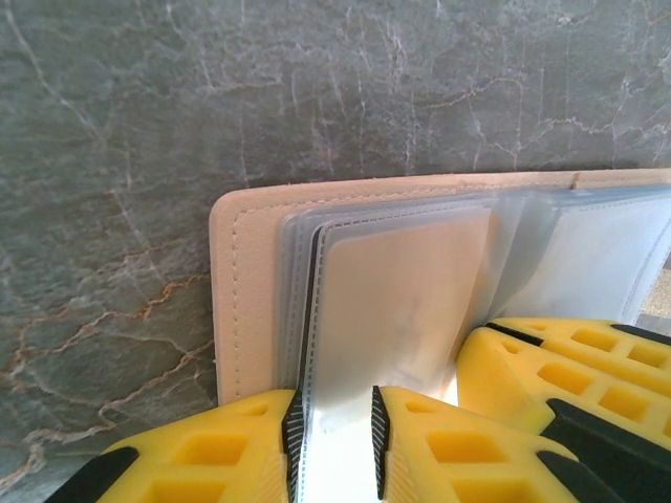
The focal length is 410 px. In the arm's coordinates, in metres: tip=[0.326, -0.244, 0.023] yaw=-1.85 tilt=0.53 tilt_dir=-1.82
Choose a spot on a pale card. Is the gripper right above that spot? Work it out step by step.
Pale card: at (404, 293)
Spot straight below the gripper: (326, 392)
Gap right in the picture ~ 0.021 m
Gap up in the picture ~ 0.020 m
Picture right, in the arm's axes = (cos(yaw), sin(yaw)) = (cos(-1.85), sin(-1.85)) = (-0.276, -0.961)
Picture up, in the arm's axes = (-sin(yaw), cos(yaw)) = (0.961, -0.276)
Move = gap right * picture right + gap up * picture up = 0.021 * (-0.276, -0.961) + 0.020 * (0.961, -0.276) = (0.013, -0.026) m
New position = tip + move = (0.326, -0.244) + (0.013, -0.026) = (0.339, -0.270) m
Distance to move = sqrt(0.013**2 + (-0.026)**2) = 0.029 m
Lined up (within 0.02 m)? 0.029 >= 0.02, so no
